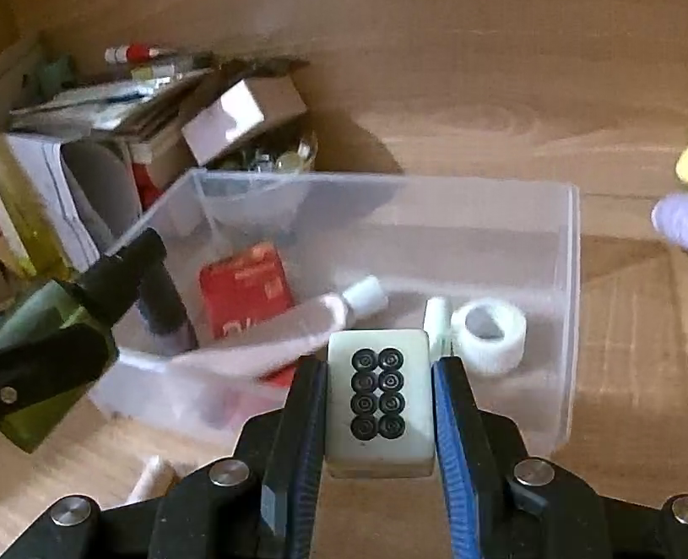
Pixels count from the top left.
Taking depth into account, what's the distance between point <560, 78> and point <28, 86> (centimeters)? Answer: roughly 49.8 centimeters
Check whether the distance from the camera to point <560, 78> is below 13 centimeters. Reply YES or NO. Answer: NO
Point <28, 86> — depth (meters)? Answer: Close to 0.439 meters.
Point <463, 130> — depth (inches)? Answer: Around 15.0 inches.
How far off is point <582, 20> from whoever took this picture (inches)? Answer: 11.5 inches, roughly.
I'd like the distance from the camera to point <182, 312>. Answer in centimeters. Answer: Around 27.4 centimeters.
